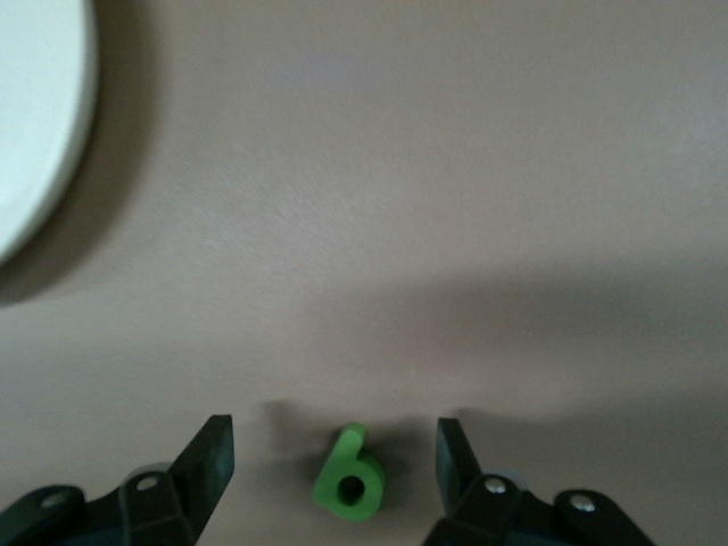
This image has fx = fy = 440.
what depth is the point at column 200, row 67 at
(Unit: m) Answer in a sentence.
The camera is separated from the point at column 200, row 67 by 0.174 metres.
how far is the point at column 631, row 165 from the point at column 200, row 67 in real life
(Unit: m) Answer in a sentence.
The segment joining the point at column 200, row 67 and the point at column 631, row 165 has a length of 0.166 metres.
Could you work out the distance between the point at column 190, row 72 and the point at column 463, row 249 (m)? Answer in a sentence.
The point at column 190, row 72 and the point at column 463, row 249 are 0.129 metres apart.
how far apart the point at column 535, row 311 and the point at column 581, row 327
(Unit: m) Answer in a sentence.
The distance of the point at column 535, row 311 from the point at column 581, row 327 is about 0.017 metres.
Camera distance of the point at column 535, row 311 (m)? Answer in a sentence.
The estimated depth of the point at column 535, row 311 from the camera is 0.159 metres.
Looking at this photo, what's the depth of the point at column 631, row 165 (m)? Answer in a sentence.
The point at column 631, row 165 has a depth from the camera of 0.153 metres.
